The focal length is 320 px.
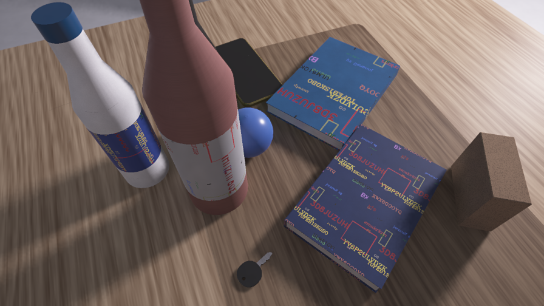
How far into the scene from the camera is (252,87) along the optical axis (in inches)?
20.43

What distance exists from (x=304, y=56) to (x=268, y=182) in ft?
0.86

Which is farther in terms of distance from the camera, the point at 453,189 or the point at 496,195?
the point at 453,189

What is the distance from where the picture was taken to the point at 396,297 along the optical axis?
0.35 m

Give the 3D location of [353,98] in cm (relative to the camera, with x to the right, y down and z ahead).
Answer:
(12.3, -8.2, 48.7)

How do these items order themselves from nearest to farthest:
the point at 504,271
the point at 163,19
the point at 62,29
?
the point at 163,19, the point at 62,29, the point at 504,271

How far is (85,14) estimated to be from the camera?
1.75 metres

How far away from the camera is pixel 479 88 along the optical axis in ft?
1.73

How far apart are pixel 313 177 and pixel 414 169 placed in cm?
12.8

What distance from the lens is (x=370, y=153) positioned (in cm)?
43.0

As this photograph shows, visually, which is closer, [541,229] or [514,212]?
[514,212]

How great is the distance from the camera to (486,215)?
36.3 centimetres

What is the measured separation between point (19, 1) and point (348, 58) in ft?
6.96

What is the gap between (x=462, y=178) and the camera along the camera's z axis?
40.5 cm

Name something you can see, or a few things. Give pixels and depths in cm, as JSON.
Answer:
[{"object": "box", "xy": [489, 183], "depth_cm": 34.3}, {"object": "phone", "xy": [249, 73], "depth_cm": 53.7}, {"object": "key", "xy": [251, 271], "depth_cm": 36.3}, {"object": "book", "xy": [333, 91], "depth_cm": 49.5}]

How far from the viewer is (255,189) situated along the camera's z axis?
0.42 metres

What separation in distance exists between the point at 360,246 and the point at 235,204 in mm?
155

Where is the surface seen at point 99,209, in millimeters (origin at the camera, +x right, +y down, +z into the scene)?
(-218, 71, 410)
